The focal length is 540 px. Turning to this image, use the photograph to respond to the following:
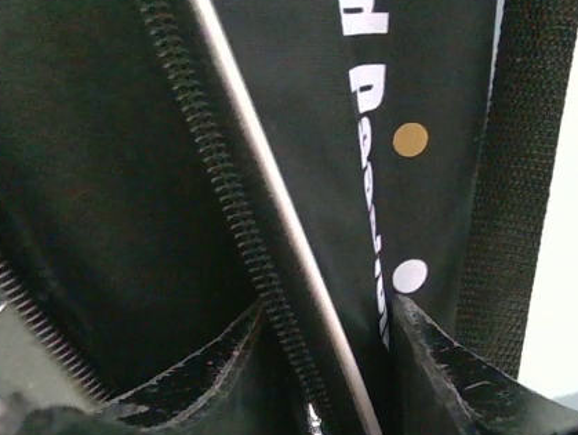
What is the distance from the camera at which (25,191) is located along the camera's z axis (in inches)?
4.24

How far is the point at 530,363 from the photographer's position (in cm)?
19.0

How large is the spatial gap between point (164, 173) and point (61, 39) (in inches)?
1.21

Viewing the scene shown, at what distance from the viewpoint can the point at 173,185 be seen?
118 mm

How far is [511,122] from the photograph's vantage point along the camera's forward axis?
0.146 m

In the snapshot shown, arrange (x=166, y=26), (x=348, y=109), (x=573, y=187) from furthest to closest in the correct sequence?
1. (x=573, y=187)
2. (x=348, y=109)
3. (x=166, y=26)

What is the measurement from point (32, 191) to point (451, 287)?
0.111 m

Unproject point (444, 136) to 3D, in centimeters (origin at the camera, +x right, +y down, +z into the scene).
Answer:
(4.3, -2.2, 14.6)

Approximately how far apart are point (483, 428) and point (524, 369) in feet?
0.487

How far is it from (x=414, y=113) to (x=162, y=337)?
0.278 ft

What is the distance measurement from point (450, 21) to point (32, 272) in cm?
11.5

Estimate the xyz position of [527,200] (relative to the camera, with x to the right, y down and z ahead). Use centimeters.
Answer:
(6.8, -0.5, 14.8)

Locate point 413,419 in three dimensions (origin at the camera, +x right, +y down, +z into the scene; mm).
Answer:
(24, 39, 101)

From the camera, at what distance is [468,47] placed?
0.142 meters

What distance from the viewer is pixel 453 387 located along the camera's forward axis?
0.269ft

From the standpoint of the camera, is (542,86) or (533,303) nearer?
(542,86)

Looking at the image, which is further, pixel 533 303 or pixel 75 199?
pixel 533 303

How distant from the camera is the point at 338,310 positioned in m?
0.114

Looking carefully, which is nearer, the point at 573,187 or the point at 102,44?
the point at 102,44

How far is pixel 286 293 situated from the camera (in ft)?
0.347

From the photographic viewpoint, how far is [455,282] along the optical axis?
15.6cm

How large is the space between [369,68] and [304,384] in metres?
0.076

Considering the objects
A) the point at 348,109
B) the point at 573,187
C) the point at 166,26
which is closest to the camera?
the point at 166,26
